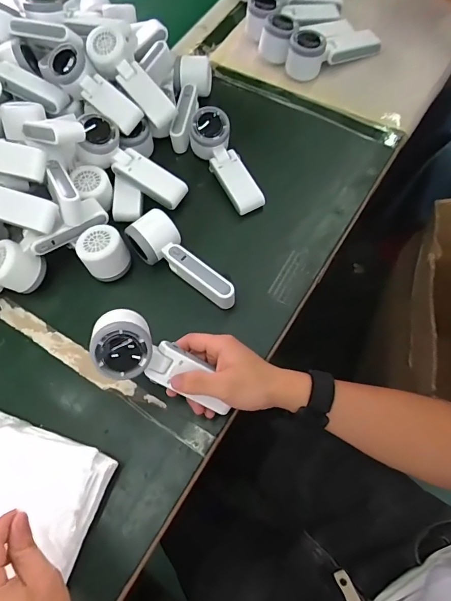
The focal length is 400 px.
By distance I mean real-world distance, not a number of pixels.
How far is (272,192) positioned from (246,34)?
1.110 ft

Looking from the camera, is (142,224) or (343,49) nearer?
(142,224)

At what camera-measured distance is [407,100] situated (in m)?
0.694

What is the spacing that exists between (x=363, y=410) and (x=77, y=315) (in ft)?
1.253

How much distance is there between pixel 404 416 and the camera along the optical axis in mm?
427

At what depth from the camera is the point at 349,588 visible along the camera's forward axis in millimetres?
473

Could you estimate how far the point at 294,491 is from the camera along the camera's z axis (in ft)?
1.962

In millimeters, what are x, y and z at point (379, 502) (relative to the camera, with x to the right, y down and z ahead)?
(208, 274, 537)

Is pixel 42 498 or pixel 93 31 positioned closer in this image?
pixel 42 498

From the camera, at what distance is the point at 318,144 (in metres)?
0.579

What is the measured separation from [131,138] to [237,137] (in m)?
0.153

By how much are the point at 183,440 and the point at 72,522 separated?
13.2 centimetres

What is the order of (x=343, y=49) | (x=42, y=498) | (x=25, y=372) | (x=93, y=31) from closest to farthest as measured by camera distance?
(x=42, y=498) < (x=25, y=372) < (x=93, y=31) < (x=343, y=49)

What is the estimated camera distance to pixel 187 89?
24.34 inches

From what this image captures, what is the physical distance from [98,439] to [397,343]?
574 mm

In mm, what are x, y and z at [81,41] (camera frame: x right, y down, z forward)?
(-210, -376, 580)

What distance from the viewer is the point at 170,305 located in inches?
21.28

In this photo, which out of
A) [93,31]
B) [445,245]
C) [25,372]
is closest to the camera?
[25,372]

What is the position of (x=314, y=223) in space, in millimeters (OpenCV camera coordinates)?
(124, -107, 556)

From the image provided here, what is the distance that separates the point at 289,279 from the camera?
1.721 feet

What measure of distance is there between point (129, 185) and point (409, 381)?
1.785ft

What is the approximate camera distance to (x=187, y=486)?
426 mm

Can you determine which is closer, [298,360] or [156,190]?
[156,190]
